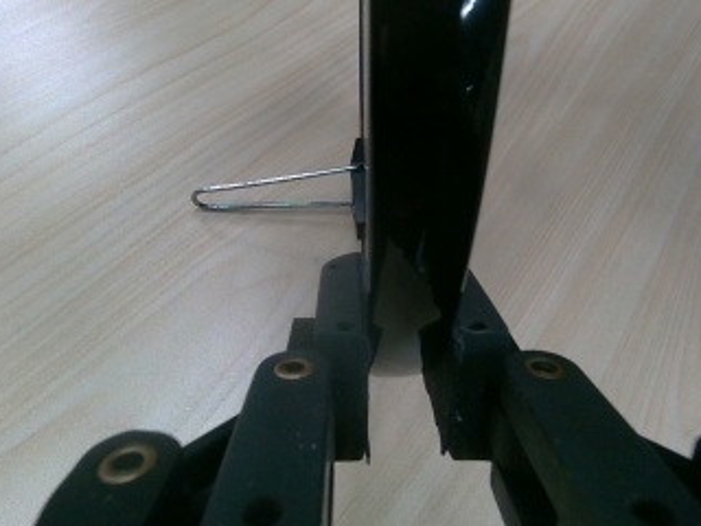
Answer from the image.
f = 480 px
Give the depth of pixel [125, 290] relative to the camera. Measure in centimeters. 18
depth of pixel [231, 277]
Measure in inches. 8
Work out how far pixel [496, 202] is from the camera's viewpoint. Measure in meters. 0.24
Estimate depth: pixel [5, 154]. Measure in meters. 0.20
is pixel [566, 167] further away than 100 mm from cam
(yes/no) Yes
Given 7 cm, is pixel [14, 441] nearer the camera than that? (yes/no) No
